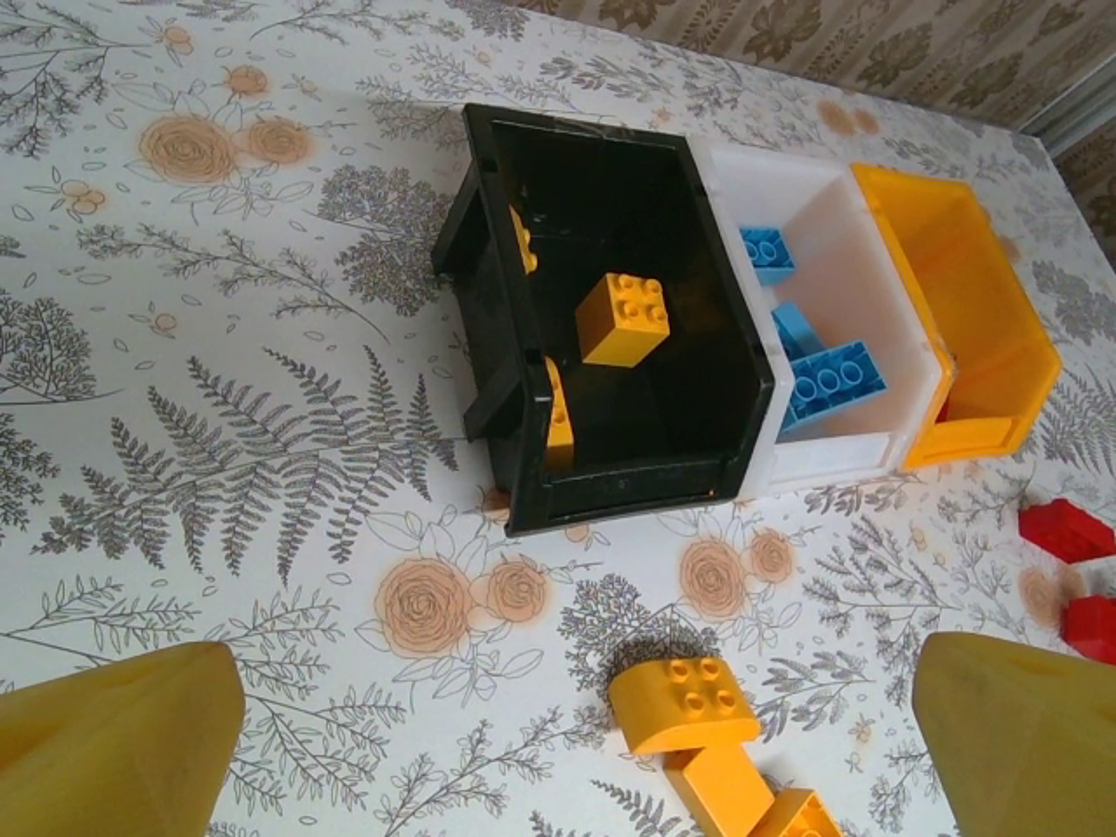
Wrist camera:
Query: How wide must the gripper open to fit around the black container at [611, 199] in centimeters? Reply in plain English.
Result: Around 13 centimetres across.
Query: Need depth of the white bin at [846, 288] from the camera. In centimeters, please. Reply in plain English.
Result: Somewhere near 40 centimetres.
Query: Work out whether the orange bin at [986, 332] or the black container at [611, 199] is the more distant one. Reply in plain English.
Result: The orange bin, it's more distant.
Query: Now find how far the orange bin at [986, 332] is from the yellow brick at [621, 314]. In centimeters, please. Reply in plain English.
Result: About 28 centimetres apart.
Query: If you measured the black container at [611, 199] with a tape, what would you get along its longest side in centimeters? Reply in plain English.
Result: Maybe 18 centimetres.
